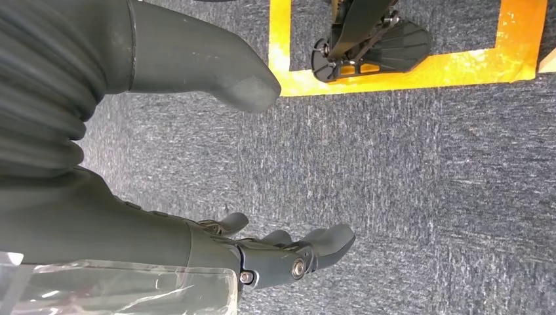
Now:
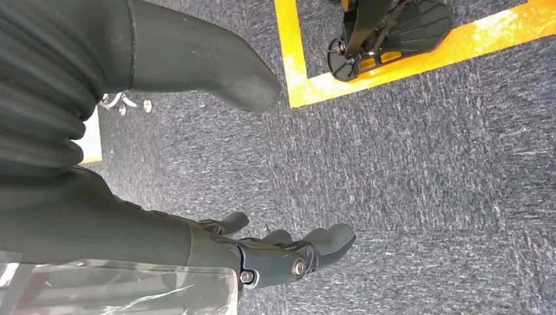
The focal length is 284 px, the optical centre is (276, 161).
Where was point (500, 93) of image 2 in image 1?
[455, 124]
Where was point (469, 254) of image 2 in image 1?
[401, 259]
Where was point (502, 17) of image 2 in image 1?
[472, 56]
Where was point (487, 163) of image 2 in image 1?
[432, 183]
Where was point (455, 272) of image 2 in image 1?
[386, 273]
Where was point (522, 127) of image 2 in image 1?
[466, 158]
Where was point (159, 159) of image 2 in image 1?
[127, 119]
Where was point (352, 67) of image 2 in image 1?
[333, 70]
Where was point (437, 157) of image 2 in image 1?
[392, 171]
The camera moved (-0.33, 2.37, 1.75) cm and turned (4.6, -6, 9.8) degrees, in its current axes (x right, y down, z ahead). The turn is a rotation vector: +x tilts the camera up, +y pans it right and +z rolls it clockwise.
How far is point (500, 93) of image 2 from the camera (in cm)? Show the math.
In image 1: (455, 124)
Lens distortion: small
Corrected for the turn = (455, 124) rotated by (-4.6, 6, -9.8) degrees = (489, 111)
Parallax in y = 111 - 93 = 18 px
Pixels from centre = 111 - 161 = -50 px
Depth = (focal length * move down - pixels from centre * move ahead) / parallax = (284 * 2.37 - (-50) * 1.75) / 18 = (673.08 - (-87.5)) / 18 = 760.58 / 18 = 42.3 cm
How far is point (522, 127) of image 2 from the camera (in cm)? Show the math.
In image 1: (466, 158)
Lens distortion: small
Corrected for the turn = (466, 158) rotated by (-4.6, 6, -9.8) degrees = (510, 144)
Parallax in y = 144 - 127 = 17 px
Pixels from centre = 144 - 161 = -17 px
Depth = (focal length * move down - pixels from centre * move ahead) / parallax = (284 * 2.37 - (-17) * 1.75) / 17 = (673.08 - (-29.75)) / 17 = 702.83 / 17 = 41.3 cm
